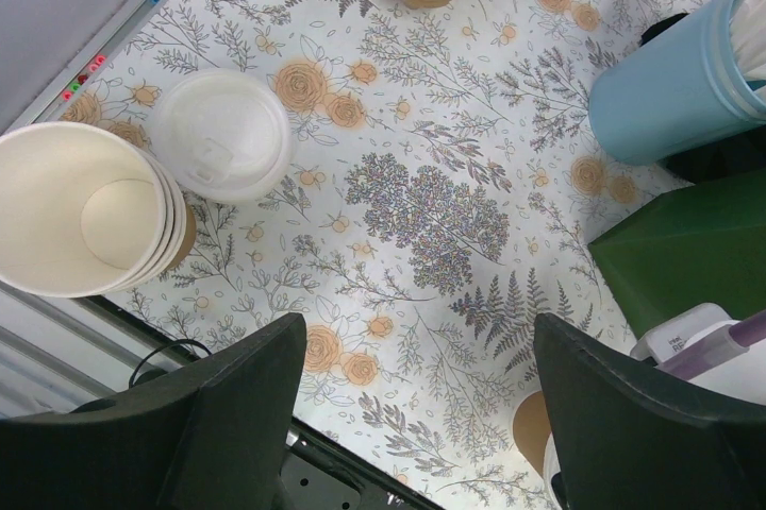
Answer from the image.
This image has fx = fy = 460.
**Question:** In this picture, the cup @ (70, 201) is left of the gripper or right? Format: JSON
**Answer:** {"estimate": "left"}

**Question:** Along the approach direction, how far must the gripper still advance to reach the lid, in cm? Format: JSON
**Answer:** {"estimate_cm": 20.1}

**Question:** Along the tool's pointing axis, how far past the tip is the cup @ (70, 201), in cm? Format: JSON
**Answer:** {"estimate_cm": 12.5}

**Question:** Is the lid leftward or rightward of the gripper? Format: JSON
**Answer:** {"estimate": "left"}

